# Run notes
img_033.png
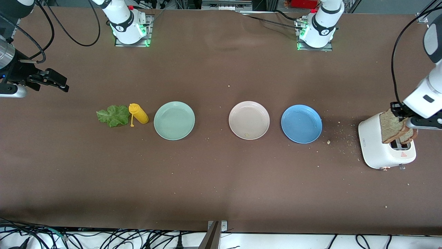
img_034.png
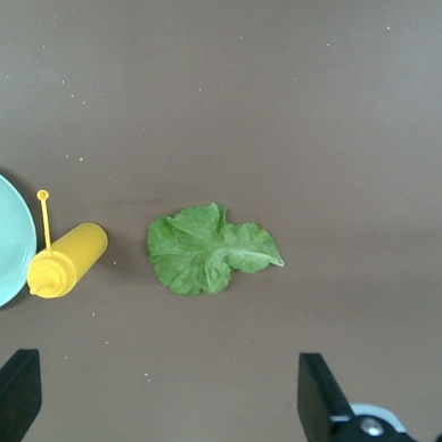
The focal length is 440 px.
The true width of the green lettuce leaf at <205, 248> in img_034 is 5.6 inches.
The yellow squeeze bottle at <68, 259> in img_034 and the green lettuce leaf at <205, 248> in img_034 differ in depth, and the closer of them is the yellow squeeze bottle.
